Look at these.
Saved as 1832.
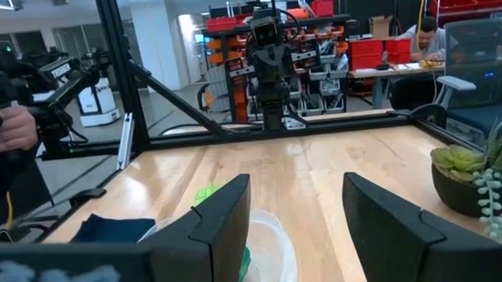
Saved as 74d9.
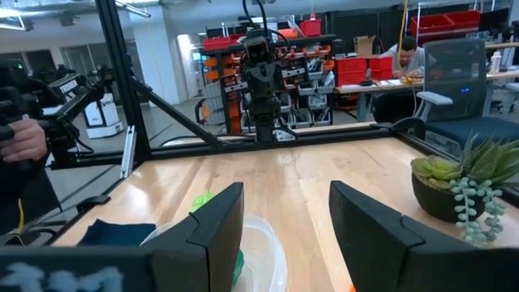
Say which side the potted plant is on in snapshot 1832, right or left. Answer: right
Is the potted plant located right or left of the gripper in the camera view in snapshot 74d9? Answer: right
